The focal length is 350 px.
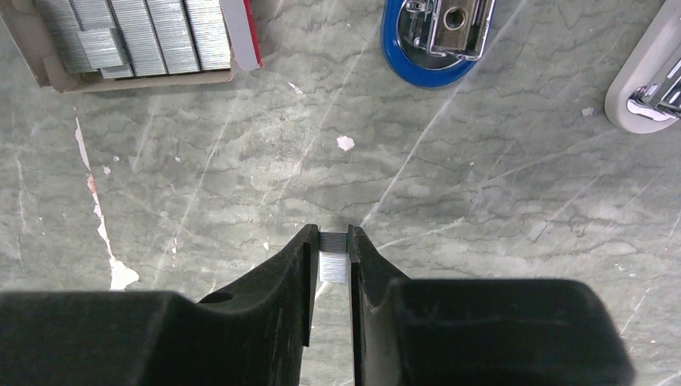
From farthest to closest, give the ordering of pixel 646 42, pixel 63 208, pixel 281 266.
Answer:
pixel 63 208
pixel 646 42
pixel 281 266

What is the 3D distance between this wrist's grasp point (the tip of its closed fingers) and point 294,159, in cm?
3.7

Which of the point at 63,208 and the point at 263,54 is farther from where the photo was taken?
the point at 63,208

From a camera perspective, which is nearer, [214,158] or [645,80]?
[645,80]

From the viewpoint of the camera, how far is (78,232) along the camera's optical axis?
0.18m

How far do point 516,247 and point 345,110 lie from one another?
0.11 metres

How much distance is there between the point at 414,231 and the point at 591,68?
0.317 ft

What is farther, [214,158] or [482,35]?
[214,158]

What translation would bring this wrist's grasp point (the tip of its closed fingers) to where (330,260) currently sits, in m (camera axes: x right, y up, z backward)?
(-0.002, -0.013, -0.014)

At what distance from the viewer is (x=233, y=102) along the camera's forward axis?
14.3 centimetres

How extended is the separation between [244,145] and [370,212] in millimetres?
65

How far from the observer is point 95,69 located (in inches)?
5.20

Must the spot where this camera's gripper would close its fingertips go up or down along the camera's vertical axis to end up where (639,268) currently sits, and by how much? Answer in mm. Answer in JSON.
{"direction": "down", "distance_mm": 20}

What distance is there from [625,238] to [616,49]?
3.56 inches

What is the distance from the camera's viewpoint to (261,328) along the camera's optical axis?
2.20 inches

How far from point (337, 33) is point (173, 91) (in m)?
0.07

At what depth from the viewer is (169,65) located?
13.1 centimetres

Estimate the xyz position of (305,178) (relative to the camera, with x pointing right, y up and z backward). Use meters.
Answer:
(-0.019, 0.006, -0.158)

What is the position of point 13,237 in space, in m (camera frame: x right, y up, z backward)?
(-0.177, -0.024, -0.183)

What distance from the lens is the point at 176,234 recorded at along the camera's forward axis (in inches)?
6.95

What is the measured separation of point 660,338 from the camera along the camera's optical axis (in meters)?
0.20

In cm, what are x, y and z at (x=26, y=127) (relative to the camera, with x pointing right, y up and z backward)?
(-14.2, 2.8, -15.3)

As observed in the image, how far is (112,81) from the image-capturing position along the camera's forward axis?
13.9 cm

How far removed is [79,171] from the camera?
16.2 centimetres

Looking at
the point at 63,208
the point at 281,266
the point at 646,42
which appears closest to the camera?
the point at 281,266

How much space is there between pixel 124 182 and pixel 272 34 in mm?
100

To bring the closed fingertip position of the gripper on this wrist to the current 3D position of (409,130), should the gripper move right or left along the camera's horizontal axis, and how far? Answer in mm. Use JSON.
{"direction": "right", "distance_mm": 32}
